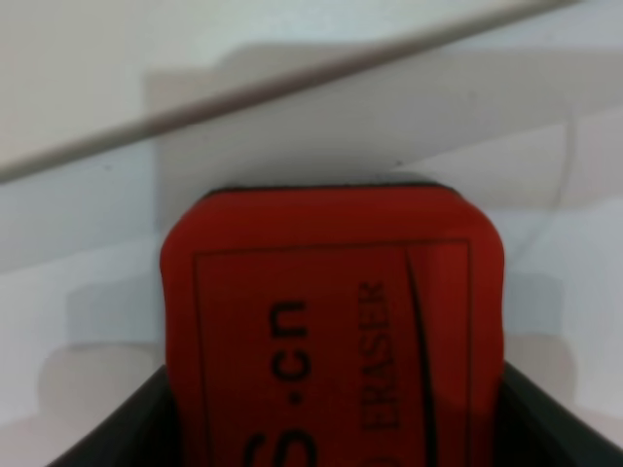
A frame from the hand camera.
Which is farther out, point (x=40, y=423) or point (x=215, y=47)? point (x=40, y=423)
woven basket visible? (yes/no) no
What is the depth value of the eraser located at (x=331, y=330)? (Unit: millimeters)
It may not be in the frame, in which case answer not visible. 91
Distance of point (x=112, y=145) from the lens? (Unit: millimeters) 103
